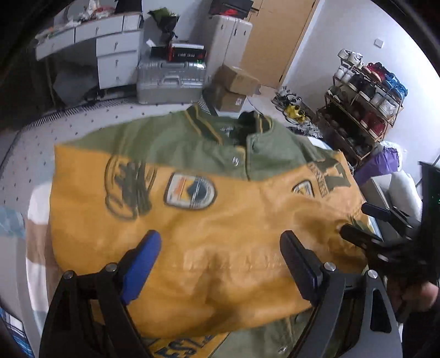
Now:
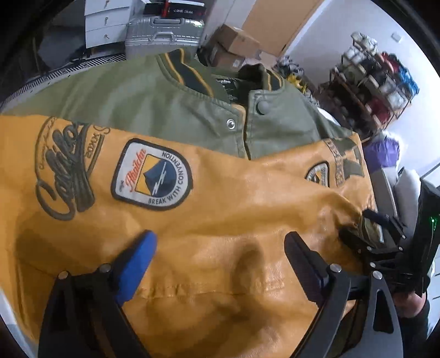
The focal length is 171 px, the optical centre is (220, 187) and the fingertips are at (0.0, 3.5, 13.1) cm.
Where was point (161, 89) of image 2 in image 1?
[187, 139]
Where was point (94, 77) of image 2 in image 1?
[135, 128]
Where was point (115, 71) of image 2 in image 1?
[151, 125]
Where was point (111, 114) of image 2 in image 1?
[156, 155]
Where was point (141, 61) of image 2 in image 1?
[168, 118]
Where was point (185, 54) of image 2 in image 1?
[198, 111]
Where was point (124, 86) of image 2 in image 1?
[161, 136]
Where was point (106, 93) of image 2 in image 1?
[148, 141]
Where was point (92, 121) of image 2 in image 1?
[143, 158]
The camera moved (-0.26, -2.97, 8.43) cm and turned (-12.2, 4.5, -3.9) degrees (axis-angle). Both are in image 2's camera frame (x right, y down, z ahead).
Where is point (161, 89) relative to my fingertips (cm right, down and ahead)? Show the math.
In image 1: (187, 139)
Lens distortion: too large to triangulate
Depth: about 16.0 cm
Right of the camera: about -6.7 cm
Down from the camera: about -11.0 cm
From the fingertips = (right, down, depth) - fingertips = (-6.7, -11.0, 16.0) - (0.0, 3.5, 13.1) = (-6.7, -14.5, 2.9) cm
Between the fingers? no
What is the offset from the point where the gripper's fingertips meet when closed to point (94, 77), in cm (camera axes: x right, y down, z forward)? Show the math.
In image 1: (135, 128)
Lens distortion: too large to triangulate
Depth: about 12.5 cm
Right of the camera: about -14.8 cm
Down from the camera: about -12.9 cm
From the fingertips = (right, down, depth) - fingertips = (-14.8, -12.9, 12.5) - (0.0, 3.5, 13.1) = (-14.8, -16.4, -0.6) cm
Between the fingers? no
